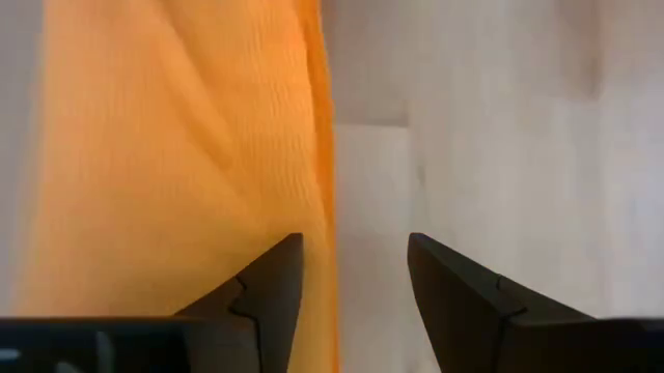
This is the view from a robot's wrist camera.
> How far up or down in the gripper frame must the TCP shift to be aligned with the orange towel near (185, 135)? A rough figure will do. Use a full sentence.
The vertical component of the orange towel near (185, 135)'s offset from the gripper axis, in the wrist image, is 31 mm up.
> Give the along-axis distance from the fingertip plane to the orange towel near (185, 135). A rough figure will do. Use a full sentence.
Moving straight along its axis, the tool tip reaches the level of the orange towel near (185, 135) after 22 mm.
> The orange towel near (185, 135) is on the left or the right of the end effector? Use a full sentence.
From the hand's current position, the orange towel near (185, 135) is to the left.
